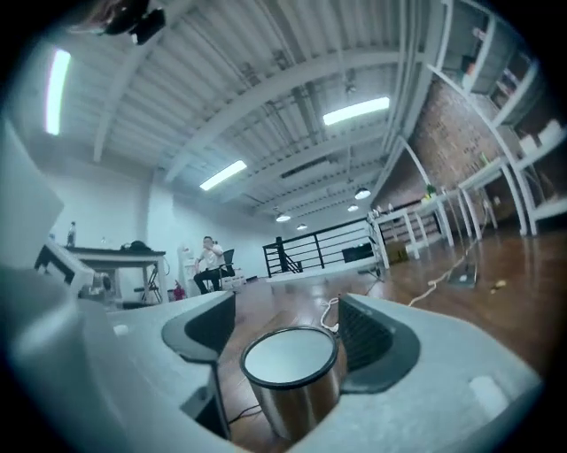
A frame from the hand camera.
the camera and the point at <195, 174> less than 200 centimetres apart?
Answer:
Nope.
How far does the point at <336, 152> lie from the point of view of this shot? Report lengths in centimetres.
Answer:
333.3 centimetres.
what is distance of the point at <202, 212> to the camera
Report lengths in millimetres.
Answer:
3338 millimetres.
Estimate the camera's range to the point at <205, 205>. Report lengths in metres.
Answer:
3.511 metres.
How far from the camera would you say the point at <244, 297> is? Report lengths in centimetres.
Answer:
202.9 centimetres.
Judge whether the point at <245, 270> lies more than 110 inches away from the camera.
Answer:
Yep.
